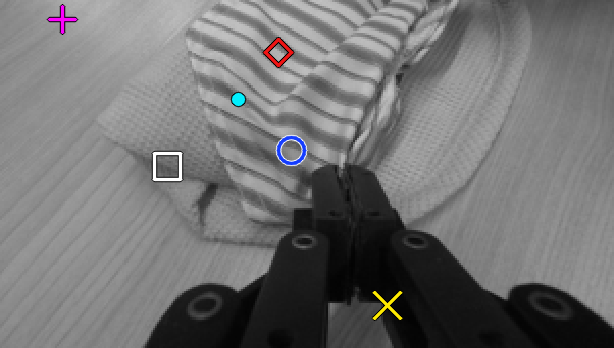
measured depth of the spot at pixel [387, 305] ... 7.6 centimetres
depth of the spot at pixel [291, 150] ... 10.2 centimetres
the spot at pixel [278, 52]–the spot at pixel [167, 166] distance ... 6.2 centimetres
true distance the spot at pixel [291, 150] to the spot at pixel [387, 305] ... 5.3 centimetres
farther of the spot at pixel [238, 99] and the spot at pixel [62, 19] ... the spot at pixel [62, 19]
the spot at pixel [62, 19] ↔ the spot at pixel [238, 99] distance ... 17.8 centimetres
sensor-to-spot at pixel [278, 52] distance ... 12.1 centimetres
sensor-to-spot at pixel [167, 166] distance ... 12.4 centimetres
